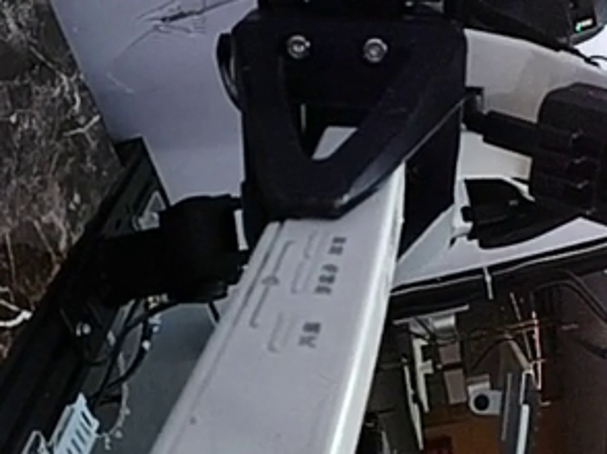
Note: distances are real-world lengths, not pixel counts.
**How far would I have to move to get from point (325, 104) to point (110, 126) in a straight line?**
65.8 centimetres

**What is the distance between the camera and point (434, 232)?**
21.4 centimetres

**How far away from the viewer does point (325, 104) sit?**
19.2 centimetres

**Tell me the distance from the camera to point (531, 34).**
25.9 centimetres

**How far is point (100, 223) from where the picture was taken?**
65.8 centimetres

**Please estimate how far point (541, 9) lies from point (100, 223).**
50.1 centimetres

